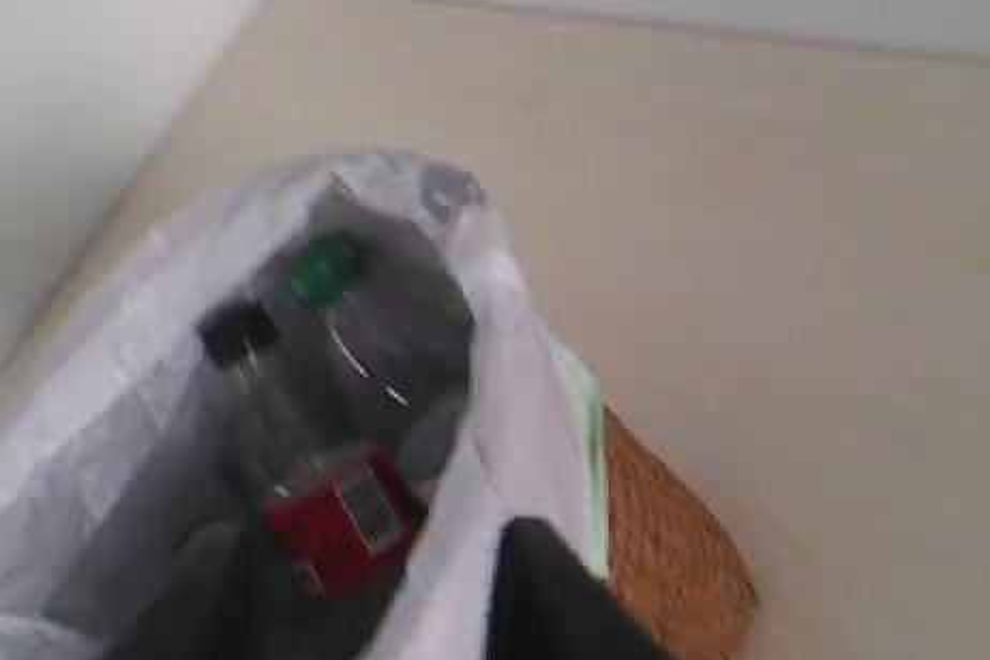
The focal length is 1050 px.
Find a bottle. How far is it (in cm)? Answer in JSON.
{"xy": [337, 504], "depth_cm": 44.5}
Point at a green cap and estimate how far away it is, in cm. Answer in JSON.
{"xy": [331, 264], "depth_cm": 42.3}
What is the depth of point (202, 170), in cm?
94.7
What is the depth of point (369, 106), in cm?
83.5
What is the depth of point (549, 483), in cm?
30.4
